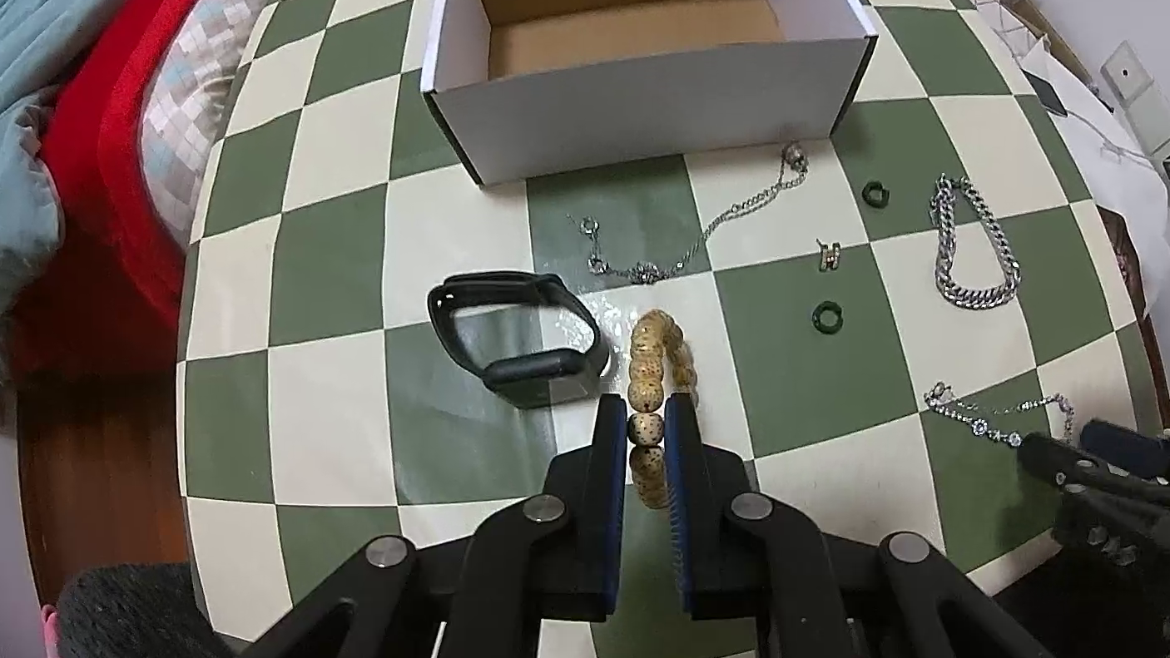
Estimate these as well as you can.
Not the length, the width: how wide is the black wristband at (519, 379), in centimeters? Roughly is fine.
It measures about 7 centimeters.
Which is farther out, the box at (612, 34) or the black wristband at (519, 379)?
The box is more distant.
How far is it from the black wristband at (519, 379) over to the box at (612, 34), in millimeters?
About 198 millimeters apart.
